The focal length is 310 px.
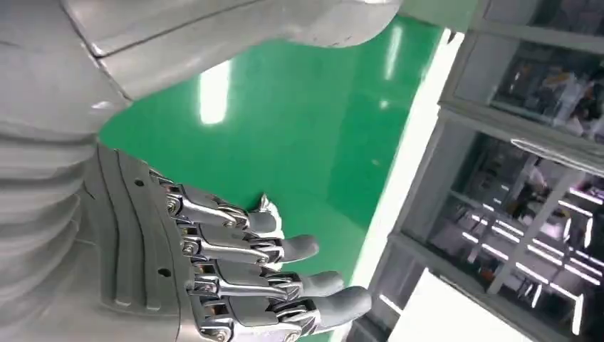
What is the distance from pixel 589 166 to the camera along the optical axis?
2.027 m

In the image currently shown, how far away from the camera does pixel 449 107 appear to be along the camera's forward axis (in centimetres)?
256.2

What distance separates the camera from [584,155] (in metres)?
2.052
